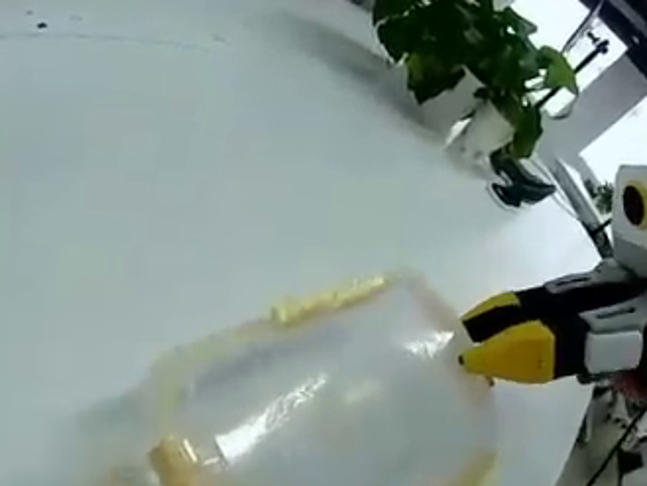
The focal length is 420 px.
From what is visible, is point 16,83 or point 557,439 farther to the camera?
point 557,439

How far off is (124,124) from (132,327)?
159mm

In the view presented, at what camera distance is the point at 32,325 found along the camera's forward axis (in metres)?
0.155

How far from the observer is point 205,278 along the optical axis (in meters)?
0.233

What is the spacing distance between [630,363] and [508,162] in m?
0.742

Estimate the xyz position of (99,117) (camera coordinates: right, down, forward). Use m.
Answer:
(-0.155, -0.096, 0.258)

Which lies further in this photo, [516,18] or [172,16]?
[516,18]

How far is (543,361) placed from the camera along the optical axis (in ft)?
0.598

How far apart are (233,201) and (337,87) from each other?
1.067ft

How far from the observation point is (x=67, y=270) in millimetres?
183

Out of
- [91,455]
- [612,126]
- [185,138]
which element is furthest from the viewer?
[612,126]

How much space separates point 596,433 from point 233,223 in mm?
3800

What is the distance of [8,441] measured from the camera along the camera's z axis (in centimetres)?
11.9

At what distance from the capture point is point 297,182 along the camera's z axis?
1.137 ft

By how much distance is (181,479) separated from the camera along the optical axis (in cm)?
9.4

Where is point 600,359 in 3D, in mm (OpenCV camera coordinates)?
(142, 50, 171)

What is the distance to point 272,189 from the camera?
0.319 metres

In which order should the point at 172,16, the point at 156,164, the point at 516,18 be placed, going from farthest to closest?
the point at 516,18 > the point at 172,16 > the point at 156,164

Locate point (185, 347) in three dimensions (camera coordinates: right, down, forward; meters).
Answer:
(-0.070, 0.052, 0.199)

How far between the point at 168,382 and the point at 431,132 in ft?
2.011

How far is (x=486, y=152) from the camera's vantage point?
675mm

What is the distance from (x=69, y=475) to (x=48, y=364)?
51 mm

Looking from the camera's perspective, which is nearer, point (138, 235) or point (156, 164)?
point (138, 235)
